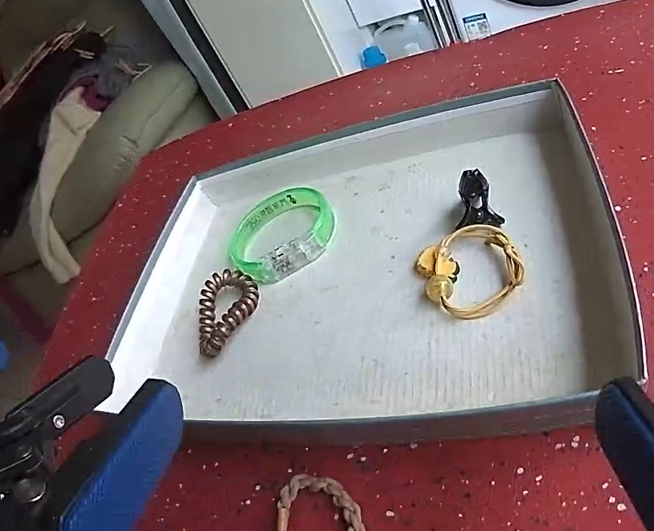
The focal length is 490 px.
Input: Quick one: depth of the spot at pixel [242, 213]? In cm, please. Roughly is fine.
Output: around 38 cm
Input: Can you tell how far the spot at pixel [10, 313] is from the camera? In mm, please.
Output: around 1224 mm
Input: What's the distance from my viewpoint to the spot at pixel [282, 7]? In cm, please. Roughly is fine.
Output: around 95 cm
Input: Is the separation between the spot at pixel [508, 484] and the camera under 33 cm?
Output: yes
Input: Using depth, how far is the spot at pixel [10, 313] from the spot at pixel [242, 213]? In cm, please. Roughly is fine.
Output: around 123 cm
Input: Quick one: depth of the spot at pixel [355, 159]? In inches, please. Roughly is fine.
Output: around 13 in
